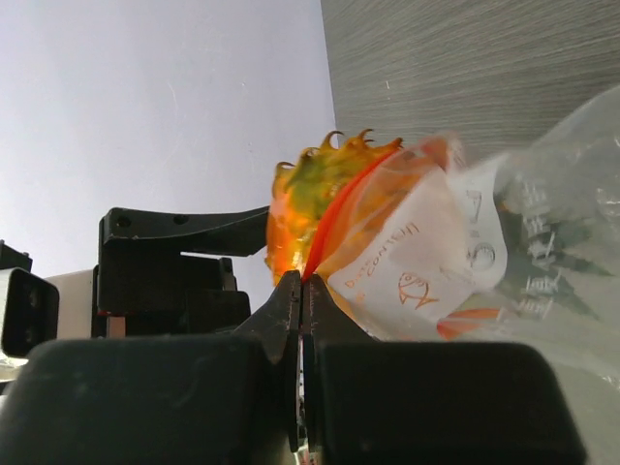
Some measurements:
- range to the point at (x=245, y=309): 0.267 m
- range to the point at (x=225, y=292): 0.261 m
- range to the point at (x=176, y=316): 0.236 m
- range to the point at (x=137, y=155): 0.739 m
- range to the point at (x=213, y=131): 0.759 m
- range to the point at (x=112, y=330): 0.211 m
